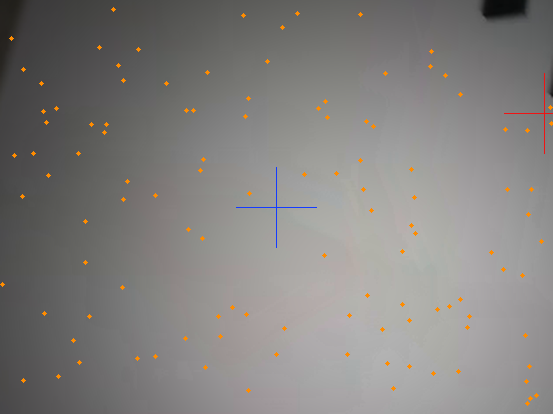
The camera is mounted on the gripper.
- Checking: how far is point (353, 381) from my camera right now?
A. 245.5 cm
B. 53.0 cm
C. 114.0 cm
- B
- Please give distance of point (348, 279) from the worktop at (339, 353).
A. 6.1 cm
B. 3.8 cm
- B
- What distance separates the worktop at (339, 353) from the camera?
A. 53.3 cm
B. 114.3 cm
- A
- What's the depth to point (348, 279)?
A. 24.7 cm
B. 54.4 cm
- B
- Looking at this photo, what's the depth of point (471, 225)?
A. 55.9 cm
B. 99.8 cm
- A
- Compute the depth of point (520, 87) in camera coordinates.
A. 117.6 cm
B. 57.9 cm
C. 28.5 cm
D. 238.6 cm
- B
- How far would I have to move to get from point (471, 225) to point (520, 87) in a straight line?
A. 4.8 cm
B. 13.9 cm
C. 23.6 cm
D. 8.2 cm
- D
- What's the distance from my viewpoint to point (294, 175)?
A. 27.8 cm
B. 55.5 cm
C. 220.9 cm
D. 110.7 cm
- B
